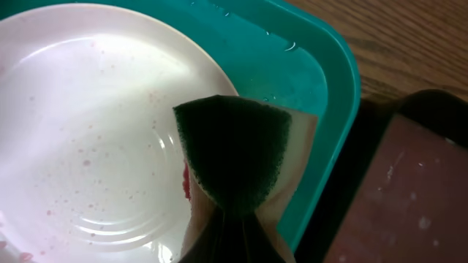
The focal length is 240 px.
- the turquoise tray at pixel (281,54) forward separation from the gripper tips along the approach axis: 3.7in.
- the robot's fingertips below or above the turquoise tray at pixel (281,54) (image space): Below.
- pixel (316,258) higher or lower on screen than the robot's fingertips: Lower.
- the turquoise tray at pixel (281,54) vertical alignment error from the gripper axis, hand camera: Up 2.0in.
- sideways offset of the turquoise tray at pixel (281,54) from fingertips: Right 1.3in.
